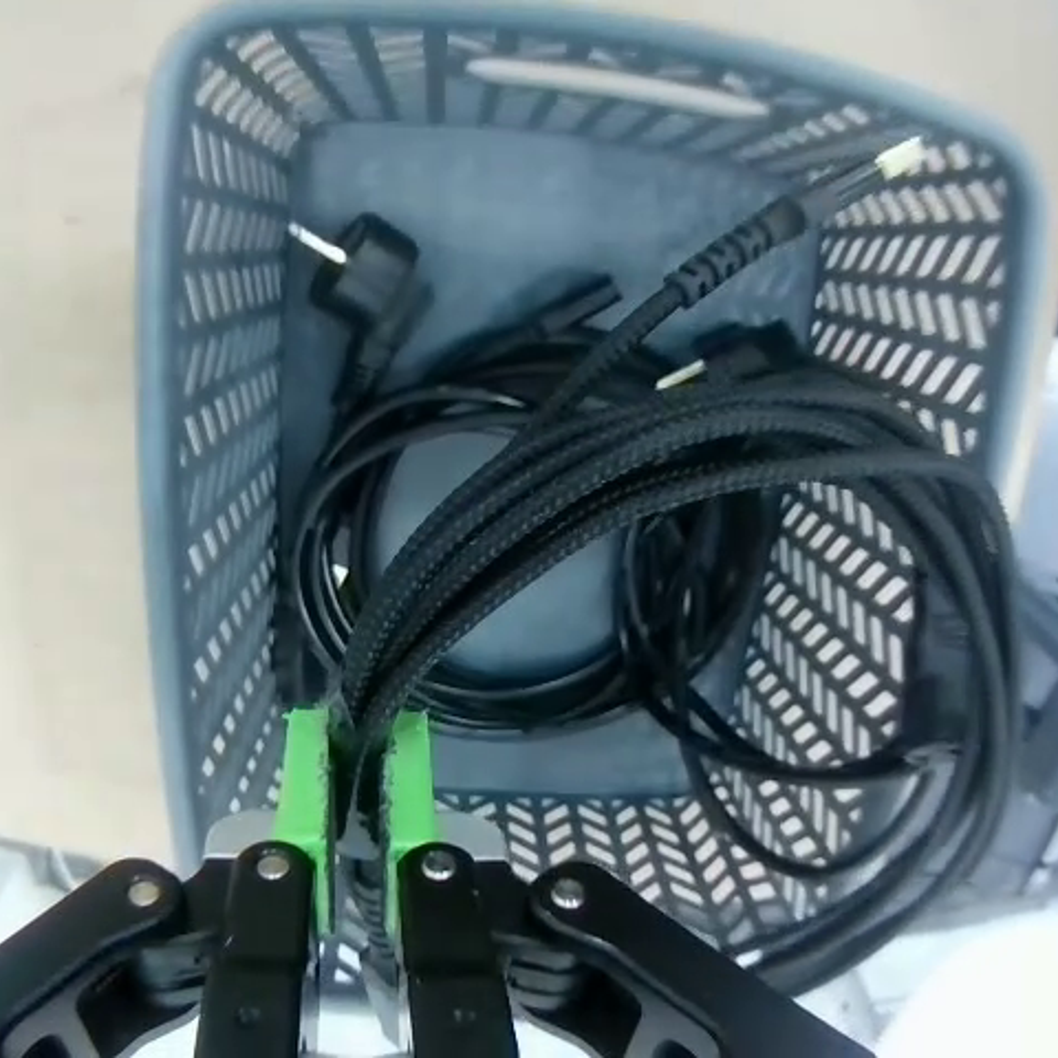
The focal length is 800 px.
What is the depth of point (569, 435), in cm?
12.2
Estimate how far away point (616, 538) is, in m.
0.318
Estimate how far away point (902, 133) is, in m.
0.169
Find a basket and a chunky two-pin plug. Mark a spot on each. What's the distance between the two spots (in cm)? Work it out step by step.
Basket: at (536, 144), depth ≈ 26.2 cm
Chunky two-pin plug: at (366, 285), depth ≈ 25.3 cm
Gap across the image ≈ 8.3 cm
Depth gap = 26.2 − 25.3 = 0.9 cm
Straight-line distance = √(gap across the image² + depth gap²) = √(8.3² + 0.9²) = 8.3 cm
